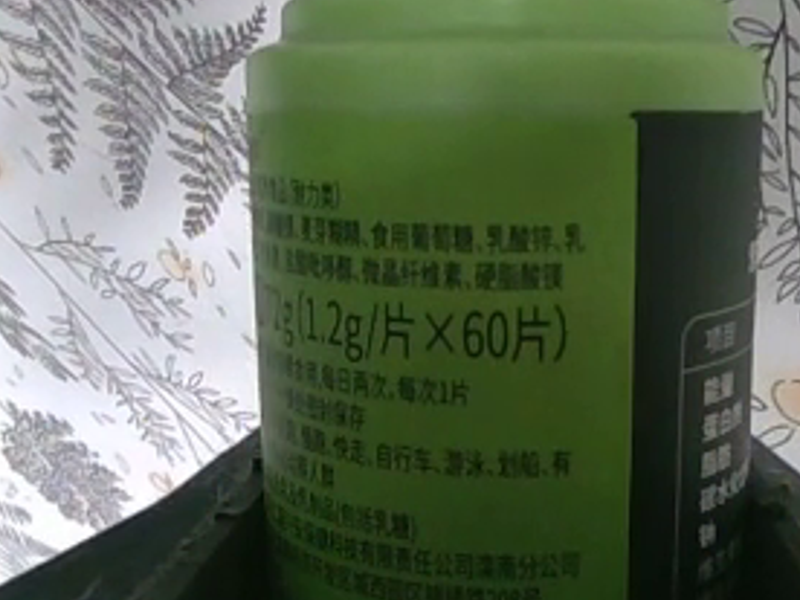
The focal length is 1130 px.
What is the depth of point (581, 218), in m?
0.089
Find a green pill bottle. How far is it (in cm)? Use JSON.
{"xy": [508, 102], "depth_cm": 8.7}
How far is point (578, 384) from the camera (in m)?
0.091
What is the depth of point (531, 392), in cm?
9.1
